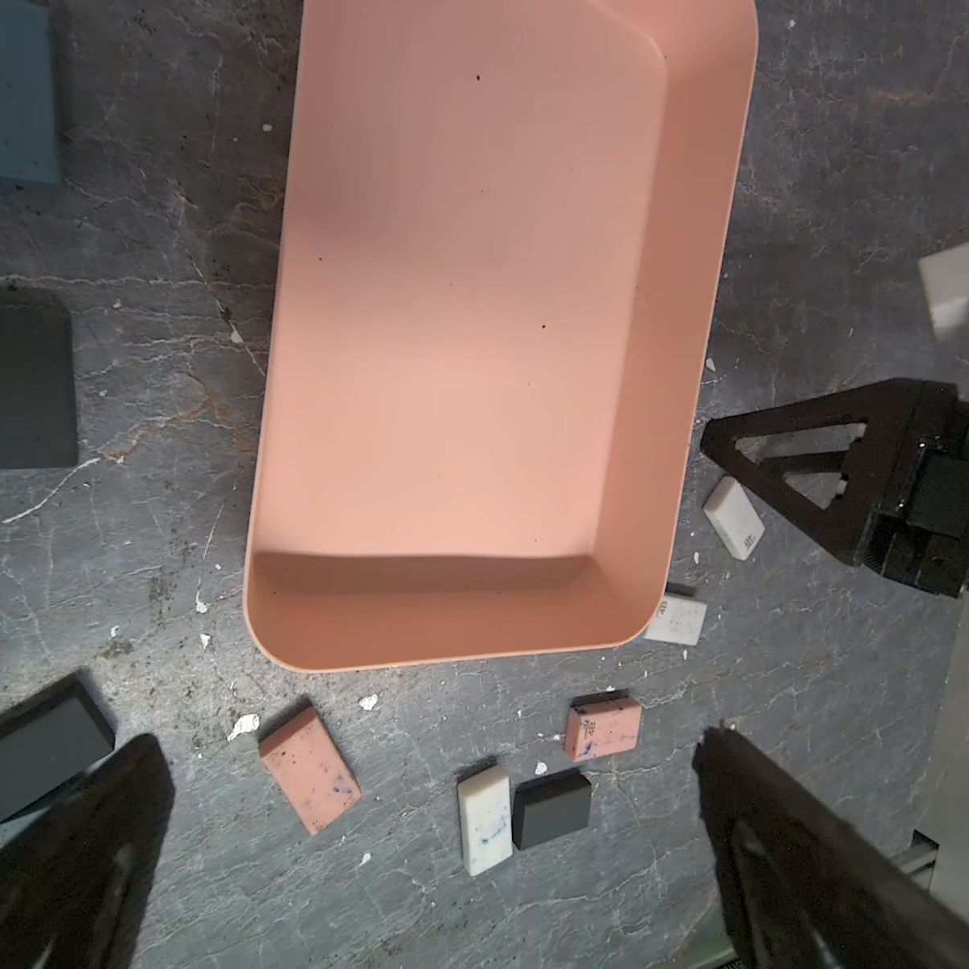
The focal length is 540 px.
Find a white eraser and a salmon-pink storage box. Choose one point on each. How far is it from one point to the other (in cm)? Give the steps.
White eraser: at (731, 513), depth ≈ 31.6 cm
Salmon-pink storage box: at (515, 163), depth ≈ 22.4 cm
Gap in the image plane ≈ 20.0 cm
Depth gap = 31.6 - 22.4 = 9.2 cm
Straight-line distance = √(gap in the image plane² + depth gap²) = √(20.0² + 9.2²) = 22.0 cm
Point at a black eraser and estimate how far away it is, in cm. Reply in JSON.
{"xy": [4, 765], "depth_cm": 17.1}
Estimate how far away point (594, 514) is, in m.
0.270
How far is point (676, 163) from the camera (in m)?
0.246
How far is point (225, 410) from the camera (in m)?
0.194
